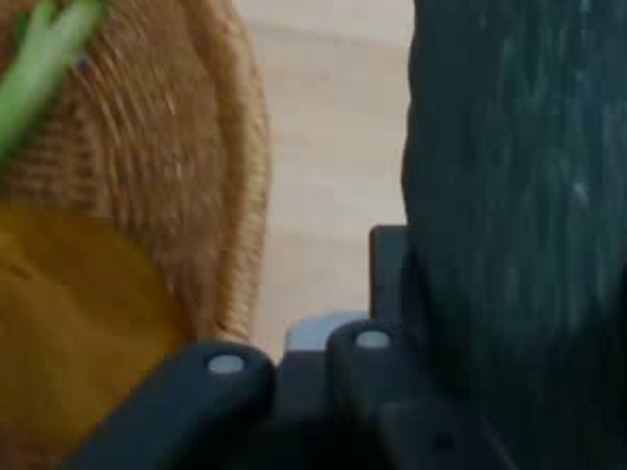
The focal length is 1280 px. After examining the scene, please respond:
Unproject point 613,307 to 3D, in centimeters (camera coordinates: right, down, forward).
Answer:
(3.8, 0.9, 16.6)

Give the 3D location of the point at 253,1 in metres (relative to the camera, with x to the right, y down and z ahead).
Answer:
(-0.021, -0.082, 0.443)

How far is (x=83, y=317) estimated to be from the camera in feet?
1.112

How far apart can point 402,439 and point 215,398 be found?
0.026m

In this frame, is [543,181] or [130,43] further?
[130,43]

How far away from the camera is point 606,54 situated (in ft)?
0.523

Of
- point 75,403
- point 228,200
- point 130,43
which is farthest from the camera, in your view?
point 130,43

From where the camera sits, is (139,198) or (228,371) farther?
(139,198)

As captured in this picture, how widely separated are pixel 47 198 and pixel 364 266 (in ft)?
0.350

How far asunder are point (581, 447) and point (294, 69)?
0.960 ft

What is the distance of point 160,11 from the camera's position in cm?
39.0

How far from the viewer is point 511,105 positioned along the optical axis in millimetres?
159

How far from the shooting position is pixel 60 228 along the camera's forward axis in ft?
1.213

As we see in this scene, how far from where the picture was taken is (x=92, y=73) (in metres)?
0.419

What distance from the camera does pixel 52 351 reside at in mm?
335

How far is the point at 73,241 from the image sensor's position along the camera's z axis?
36.6cm

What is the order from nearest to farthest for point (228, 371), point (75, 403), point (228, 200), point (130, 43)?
point (228, 371), point (75, 403), point (228, 200), point (130, 43)

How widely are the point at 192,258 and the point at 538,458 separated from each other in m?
0.239

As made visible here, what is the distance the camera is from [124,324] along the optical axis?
0.344m

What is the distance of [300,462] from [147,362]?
197 mm

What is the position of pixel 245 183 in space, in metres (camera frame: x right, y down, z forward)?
(-0.019, -0.014, 0.354)

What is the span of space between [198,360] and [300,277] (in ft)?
0.924
